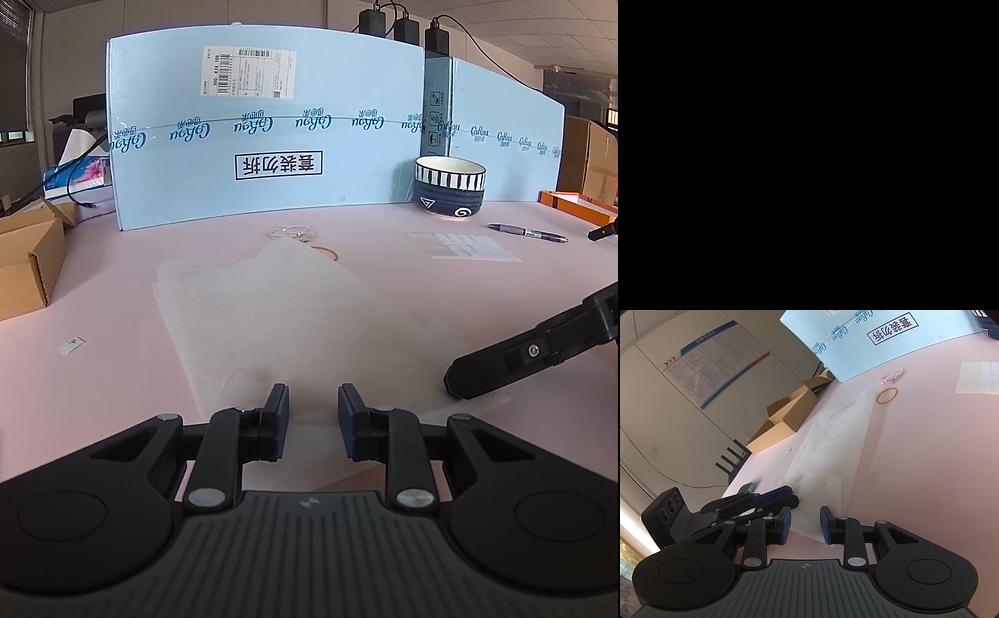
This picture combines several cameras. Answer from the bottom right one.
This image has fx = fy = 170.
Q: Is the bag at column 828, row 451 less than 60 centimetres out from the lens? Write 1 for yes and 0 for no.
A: 1
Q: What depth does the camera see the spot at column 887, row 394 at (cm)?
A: It's roughly 24.2 centimetres from the lens.
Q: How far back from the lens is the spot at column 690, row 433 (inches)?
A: The spot at column 690, row 433 sits about 54.2 inches away.
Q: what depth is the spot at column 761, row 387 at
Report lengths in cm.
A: It's roughly 180.8 centimetres from the lens.
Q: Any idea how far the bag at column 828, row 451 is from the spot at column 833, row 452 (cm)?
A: roughly 1.2 centimetres
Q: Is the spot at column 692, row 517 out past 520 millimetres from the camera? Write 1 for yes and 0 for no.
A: 0
